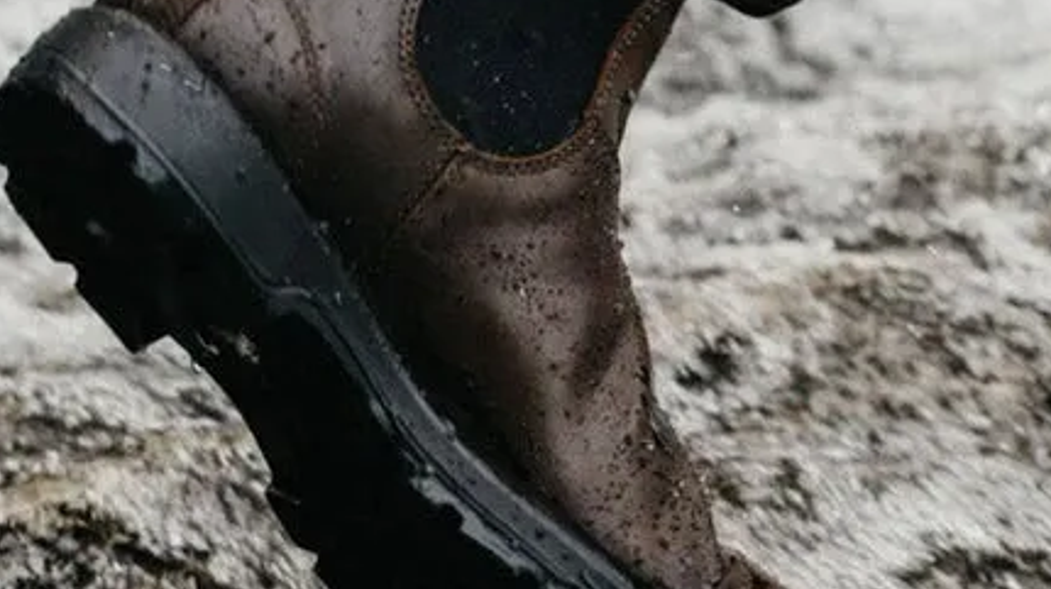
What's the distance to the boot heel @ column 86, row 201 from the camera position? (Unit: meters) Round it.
1.4 metres.
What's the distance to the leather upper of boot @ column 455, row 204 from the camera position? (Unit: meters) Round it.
1.4 metres.
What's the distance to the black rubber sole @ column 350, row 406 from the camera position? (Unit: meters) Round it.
1.4 metres.
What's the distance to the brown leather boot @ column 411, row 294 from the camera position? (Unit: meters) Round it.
1.4 metres.
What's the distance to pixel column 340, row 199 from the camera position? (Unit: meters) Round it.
1.4 metres.
